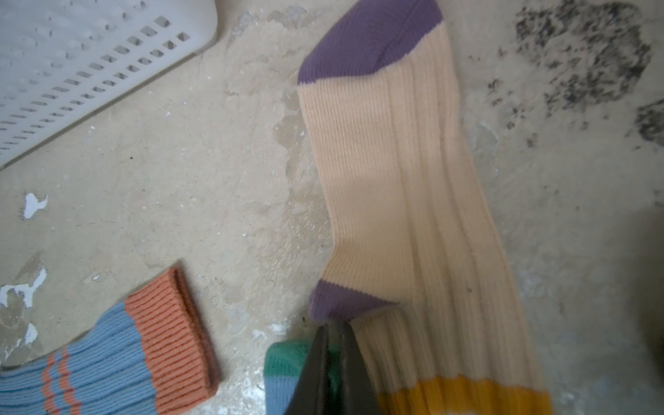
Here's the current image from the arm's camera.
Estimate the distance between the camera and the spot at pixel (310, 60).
About 123 millimetres

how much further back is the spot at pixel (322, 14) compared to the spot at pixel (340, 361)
About 65 millimetres

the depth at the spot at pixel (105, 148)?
About 181 millimetres

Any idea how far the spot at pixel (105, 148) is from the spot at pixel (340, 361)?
About 225 millimetres

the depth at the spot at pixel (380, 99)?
About 120 millimetres

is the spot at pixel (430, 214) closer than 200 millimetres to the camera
Yes

